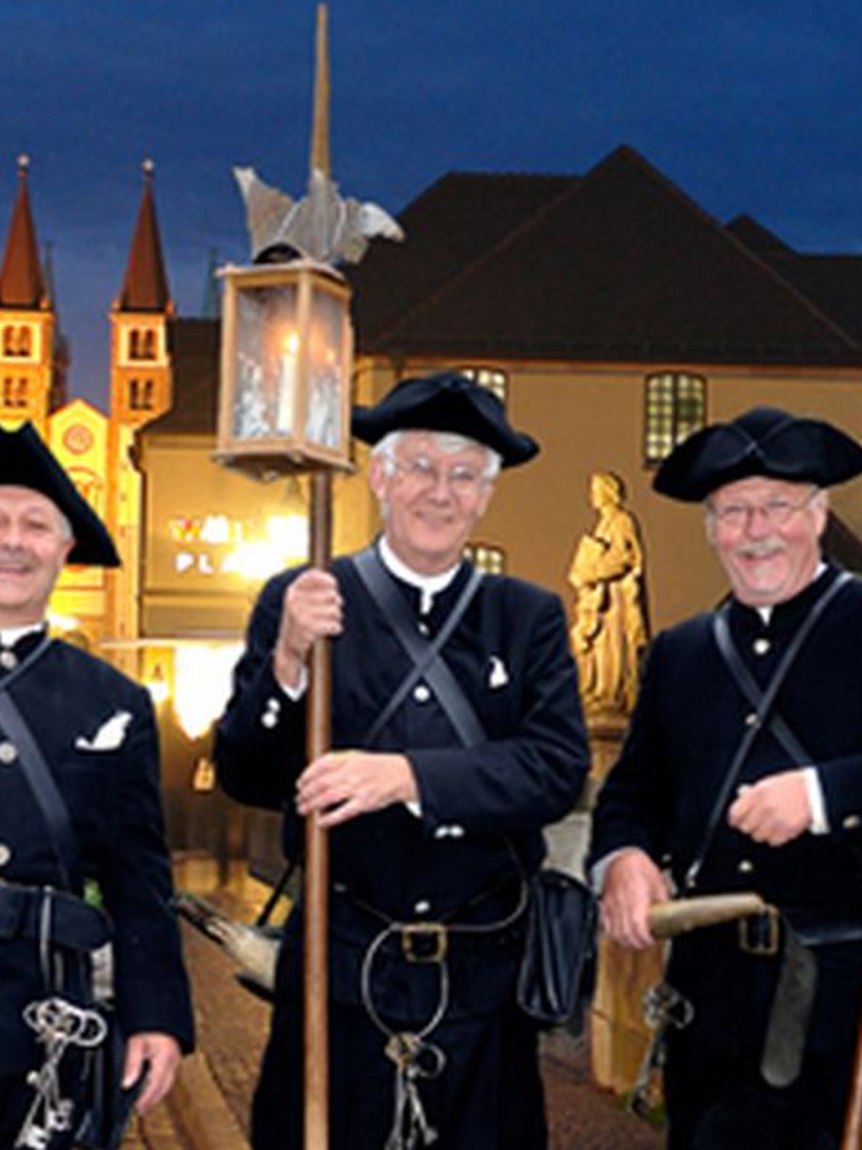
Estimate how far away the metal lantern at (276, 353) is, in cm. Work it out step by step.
Edges: (289, 258), (285, 473)
Real span ≈ 39.8 cm
Span in pixels = sqrt((289 - 285)^2 + (473 - 258)^2) = 215 px
Focal length ≈ 2880 px
Distance = focal length * real span / span in pixels = 2880 * 39.8 / 215 = 533.1 cm
